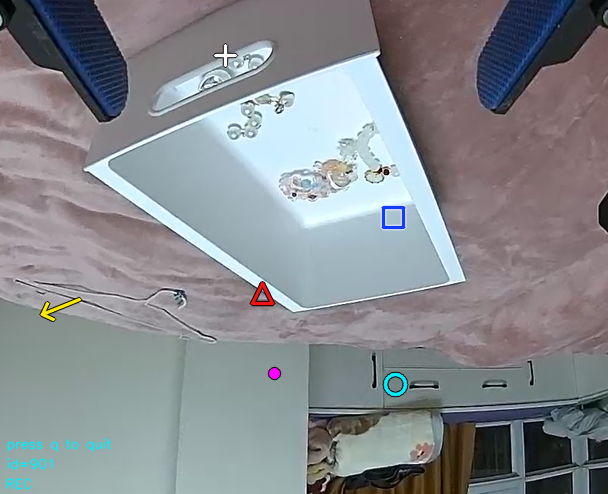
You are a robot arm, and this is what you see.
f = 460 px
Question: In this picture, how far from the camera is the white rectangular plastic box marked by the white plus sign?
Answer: About 237 millimetres.

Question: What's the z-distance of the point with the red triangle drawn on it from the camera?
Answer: About 655 millimetres.

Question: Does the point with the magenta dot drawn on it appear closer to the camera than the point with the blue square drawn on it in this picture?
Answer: No.

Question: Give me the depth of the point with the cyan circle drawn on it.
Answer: About 1756 millimetres.

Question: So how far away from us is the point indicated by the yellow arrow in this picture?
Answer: About 1332 millimetres.

